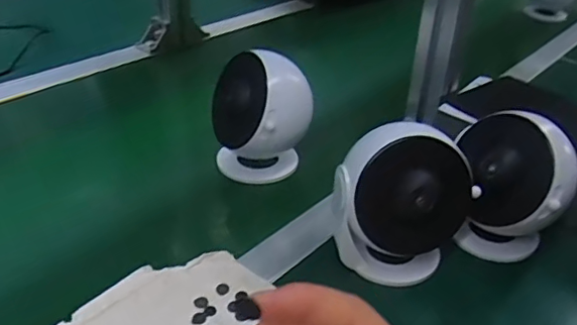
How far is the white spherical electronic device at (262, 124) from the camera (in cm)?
58.8
